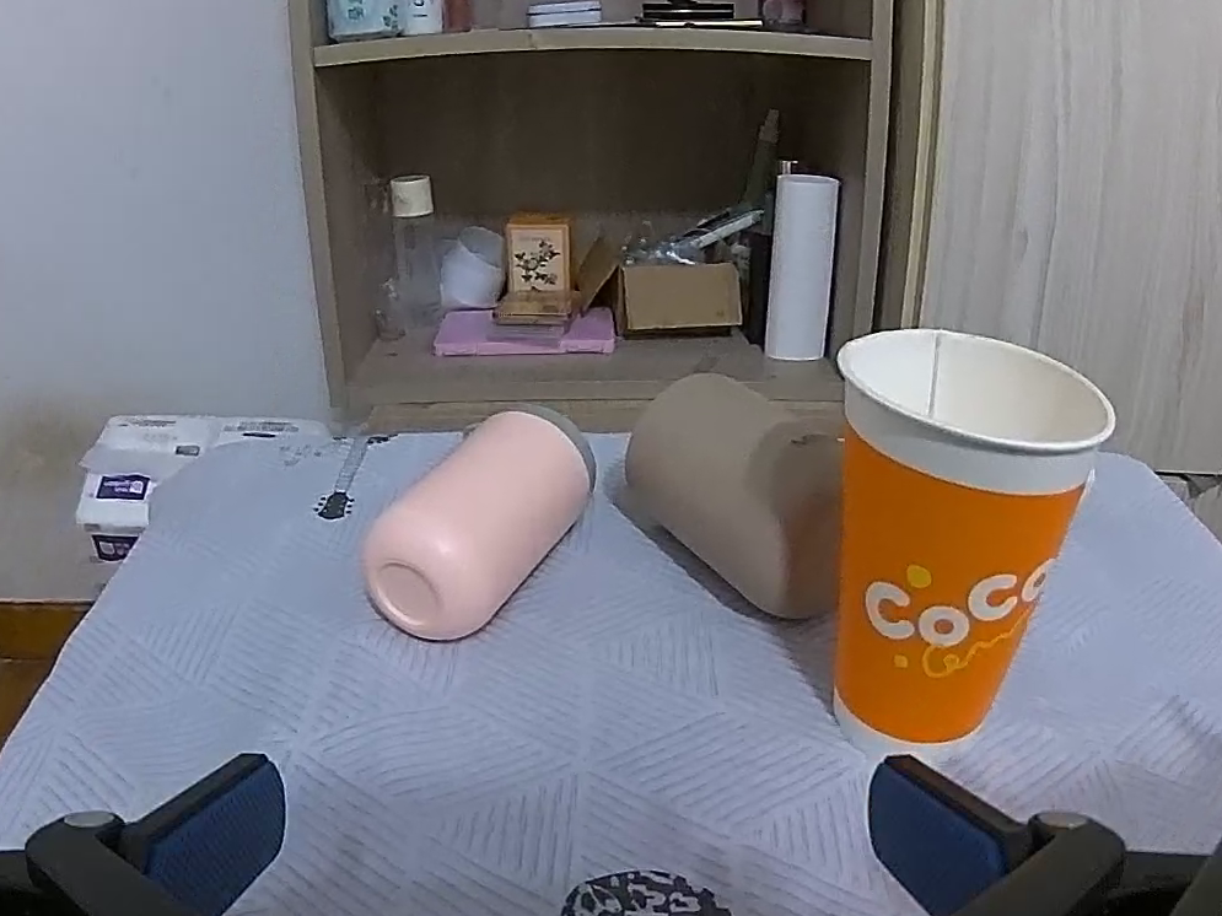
Would the lens need a shorter focus distance for the white cup @ (x=469, y=270) than for the orange paper cup @ (x=968, y=453)? No
With two side-by-side cameras at this spot, which would have the smaller pixel offset between views: the pink cup @ (x=469, y=531) or the orange paper cup @ (x=968, y=453)? The pink cup
If a background remover erased everything farther away than the nearer of the white cup @ (x=469, y=270) and the pink cup @ (x=469, y=531), would the white cup @ (x=469, y=270) be erased? Yes
If the orange paper cup @ (x=968, y=453) stays put and the pink cup @ (x=469, y=531) is nudged so they separate, which way is the pink cup @ (x=469, y=531) nudged, left or right, as the camera sees it? Left
